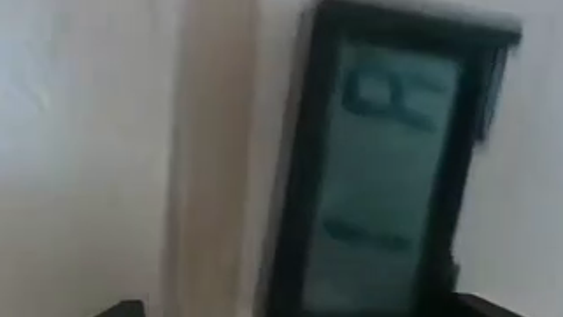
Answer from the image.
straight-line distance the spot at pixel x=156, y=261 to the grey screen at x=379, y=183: 44 mm
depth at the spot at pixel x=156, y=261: 106 mm
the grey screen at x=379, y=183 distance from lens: 98 mm
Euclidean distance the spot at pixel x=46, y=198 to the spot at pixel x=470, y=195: 82 mm
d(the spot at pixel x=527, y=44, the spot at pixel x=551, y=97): 12 mm
